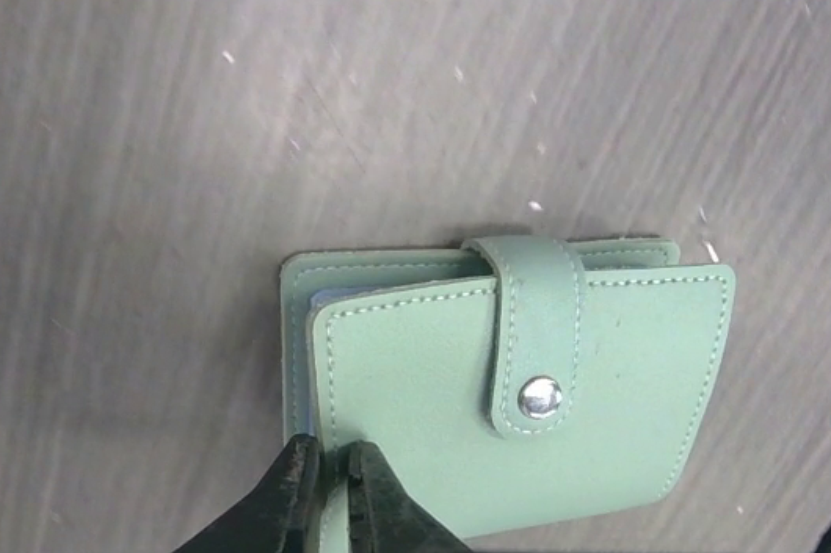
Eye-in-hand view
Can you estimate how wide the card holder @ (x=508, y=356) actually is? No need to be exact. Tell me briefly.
The true width of the card holder @ (x=508, y=356) is 104 mm.

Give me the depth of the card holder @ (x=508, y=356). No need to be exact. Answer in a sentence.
The card holder @ (x=508, y=356) appears at a camera distance of 144 mm.

